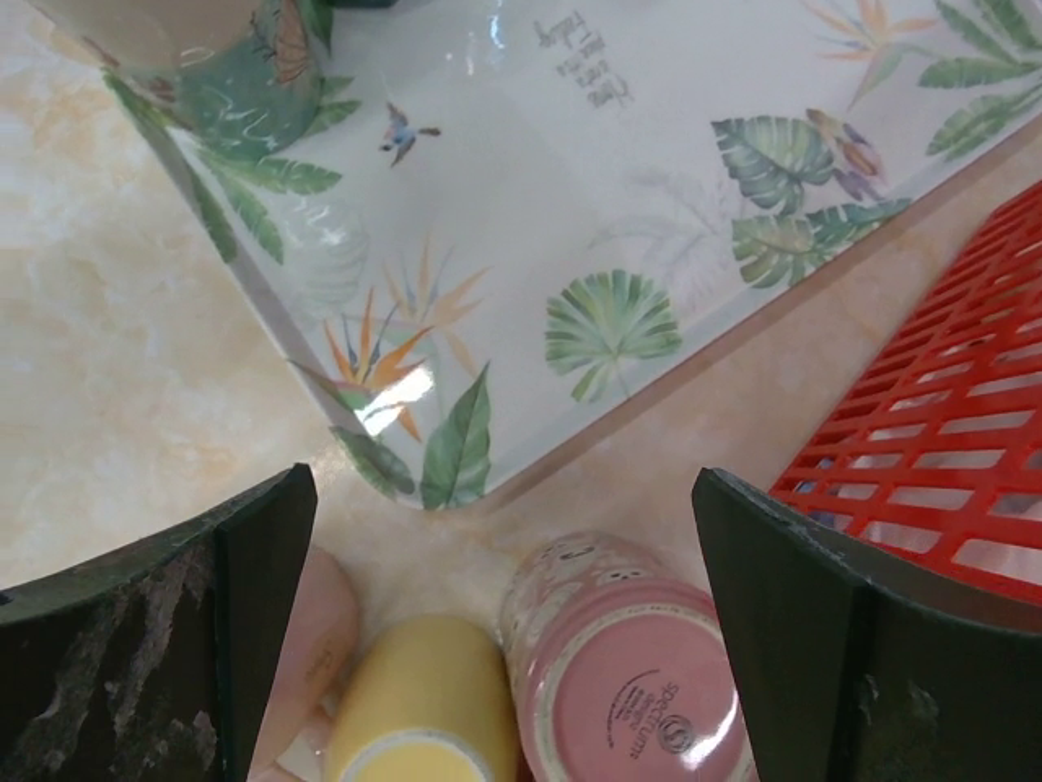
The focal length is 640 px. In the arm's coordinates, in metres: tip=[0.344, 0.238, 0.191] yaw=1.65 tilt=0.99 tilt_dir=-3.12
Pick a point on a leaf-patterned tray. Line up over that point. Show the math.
Leaf-patterned tray: pixel (538, 196)
Where the gripper would land: (476, 477)
Error right in the picture ≈ 0.029 m
Error up in the picture ≈ 0.144 m
Picture right, in the arm's axes = (cos(yaw), sin(yaw)) = (cos(1.65), sin(1.65)) = (-0.079, 0.997)
Picture up, in the arm's axes = (-sin(yaw), cos(yaw)) = (-0.997, -0.079)
Move = error right · picture right + error up · picture up = 0.029 · (-0.079, 0.997) + 0.144 · (-0.997, -0.079) = (-0.146, 0.018) m
Goal = tip + move = (0.344, 0.238) + (-0.146, 0.018) = (0.198, 0.256) m
Distance to move = √((-0.146)² + 0.018²) = 0.147 m
Lined up before moving (within 0.02 m)? 0.147 ≥ 0.02, so no
